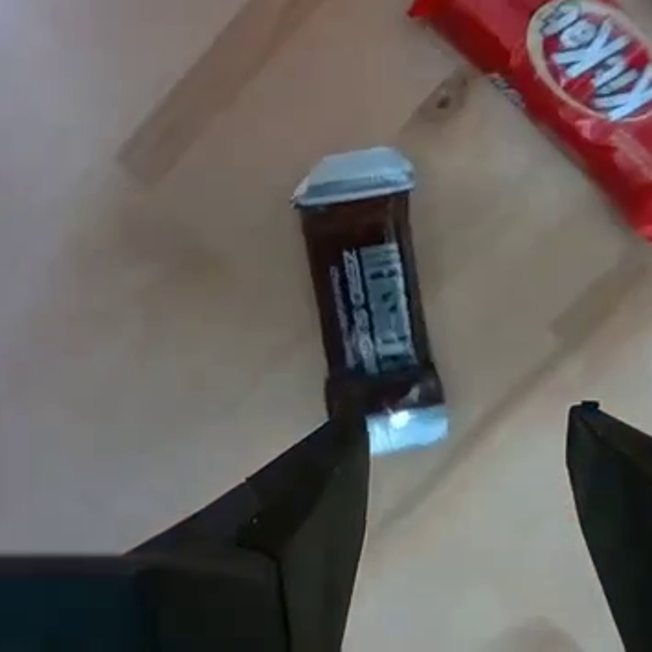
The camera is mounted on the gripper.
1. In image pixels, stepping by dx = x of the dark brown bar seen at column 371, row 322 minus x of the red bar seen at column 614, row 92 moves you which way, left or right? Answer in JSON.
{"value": "left"}
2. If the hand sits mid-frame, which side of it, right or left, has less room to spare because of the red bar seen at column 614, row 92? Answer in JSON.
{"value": "right"}
